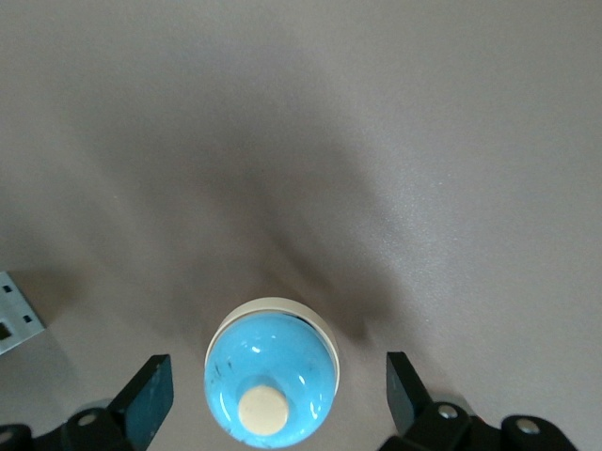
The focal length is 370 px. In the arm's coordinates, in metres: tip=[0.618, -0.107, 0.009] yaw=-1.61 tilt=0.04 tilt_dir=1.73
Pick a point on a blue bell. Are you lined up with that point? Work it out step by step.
Blue bell: pixel (270, 371)
Going straight down, the gripper lands at: (279, 359)
Gap right in the picture ≈ -0.001 m
Gap up in the picture ≈ 0.005 m (as if seen from straight overhead; perspective puts the point's pixel below the landing spot)
Picture right, in the arm's axes = (cos(yaw), sin(yaw)) = (cos(-1.61), sin(-1.61)) = (-0.039, -0.999)
Picture up, in the arm's axes = (-sin(yaw), cos(yaw)) = (0.999, -0.039)
Move = gap right × picture right + gap up × picture up = -0.001 × (-0.039, -0.999) + 0.005 × (0.999, -0.039) = (0.005, 0.001) m
New position = tip + move = (0.618, -0.107) + (0.005, 0.001) = (0.623, -0.106) m
Length of the move = √(0.005² + 0.001²) = 0.005 m
Lined up (within 0.02 m)? 0.005 < 0.02, so yes
